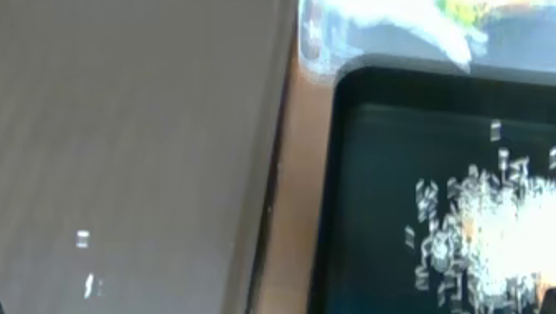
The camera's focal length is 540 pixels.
Which is closer to the camera if you compare the point at (471, 108) and the point at (154, 286)?
[1] the point at (154, 286) [2] the point at (471, 108)
[1]

Which is closer to the camera if you compare the point at (541, 0) and the point at (86, 237)?
[1] the point at (86, 237) [2] the point at (541, 0)
[1]

Camera-to-point at (231, 38) range?
[1] 0.038 m [2] 0.178 m [3] 0.082 m [4] 0.389 m
[4]

Find the depth of the point at (14, 111).
[1] 0.358 m [2] 0.206 m
[1]

